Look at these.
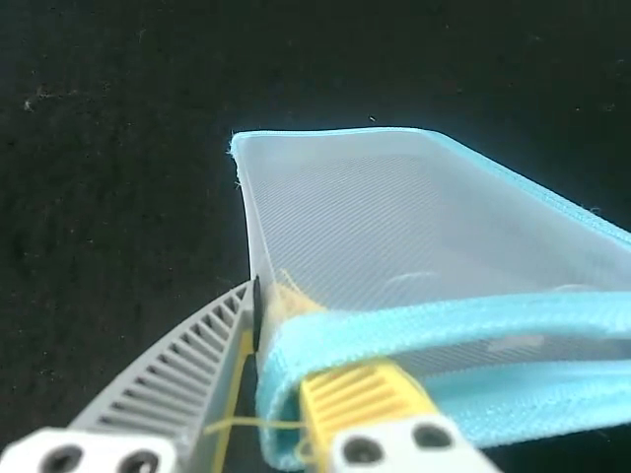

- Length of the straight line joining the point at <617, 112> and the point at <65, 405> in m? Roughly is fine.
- 0.40 m
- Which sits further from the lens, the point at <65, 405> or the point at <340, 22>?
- The point at <340, 22>
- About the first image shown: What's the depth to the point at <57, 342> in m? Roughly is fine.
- 0.24 m
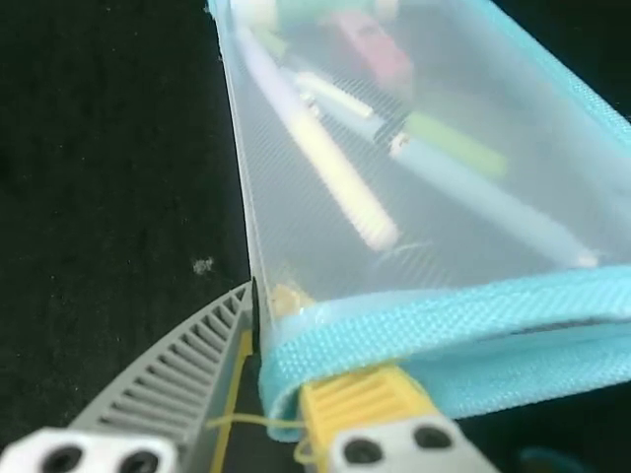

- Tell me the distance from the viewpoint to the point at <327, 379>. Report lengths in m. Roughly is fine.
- 0.09 m
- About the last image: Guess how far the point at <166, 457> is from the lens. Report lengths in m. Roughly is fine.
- 0.07 m
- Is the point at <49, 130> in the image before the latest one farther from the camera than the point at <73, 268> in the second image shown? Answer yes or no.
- Yes
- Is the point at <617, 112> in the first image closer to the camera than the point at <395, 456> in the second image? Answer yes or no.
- No
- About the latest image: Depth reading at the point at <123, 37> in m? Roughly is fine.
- 0.24 m
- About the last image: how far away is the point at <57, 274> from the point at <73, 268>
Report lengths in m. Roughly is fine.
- 0.01 m
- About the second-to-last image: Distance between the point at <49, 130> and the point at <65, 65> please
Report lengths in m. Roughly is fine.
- 0.05 m
